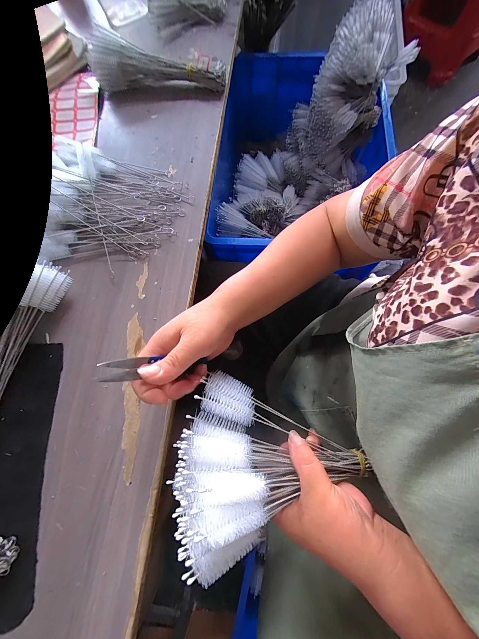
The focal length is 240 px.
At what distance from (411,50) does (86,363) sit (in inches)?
31.90

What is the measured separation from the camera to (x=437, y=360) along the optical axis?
0.149 metres

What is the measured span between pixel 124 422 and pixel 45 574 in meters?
0.162

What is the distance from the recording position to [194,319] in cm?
23.3

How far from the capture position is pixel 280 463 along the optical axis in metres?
0.231

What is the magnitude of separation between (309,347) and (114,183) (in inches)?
15.61

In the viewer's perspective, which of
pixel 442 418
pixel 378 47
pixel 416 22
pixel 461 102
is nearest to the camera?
pixel 442 418

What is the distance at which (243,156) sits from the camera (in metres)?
0.739

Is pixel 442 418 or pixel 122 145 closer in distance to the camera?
pixel 442 418

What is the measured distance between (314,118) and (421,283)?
0.655 m

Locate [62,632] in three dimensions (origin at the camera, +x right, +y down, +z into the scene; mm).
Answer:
(-178, 313, 245)

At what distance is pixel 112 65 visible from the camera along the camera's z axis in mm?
411

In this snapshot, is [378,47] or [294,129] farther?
[294,129]

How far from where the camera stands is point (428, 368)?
0.502ft

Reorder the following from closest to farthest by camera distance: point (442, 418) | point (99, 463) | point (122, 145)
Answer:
point (442, 418)
point (99, 463)
point (122, 145)

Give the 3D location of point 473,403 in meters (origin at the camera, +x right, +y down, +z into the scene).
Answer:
(0.134, 0.048, 0.140)

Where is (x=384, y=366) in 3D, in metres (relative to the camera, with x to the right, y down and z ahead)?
(0.110, 0.036, 0.185)

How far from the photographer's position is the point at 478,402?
13.9cm

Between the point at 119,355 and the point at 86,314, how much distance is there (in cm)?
7.8

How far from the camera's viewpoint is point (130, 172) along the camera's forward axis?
0.390m

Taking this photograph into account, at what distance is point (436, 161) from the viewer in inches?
7.48

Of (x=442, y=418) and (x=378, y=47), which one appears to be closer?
(x=442, y=418)

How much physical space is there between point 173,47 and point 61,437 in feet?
2.319
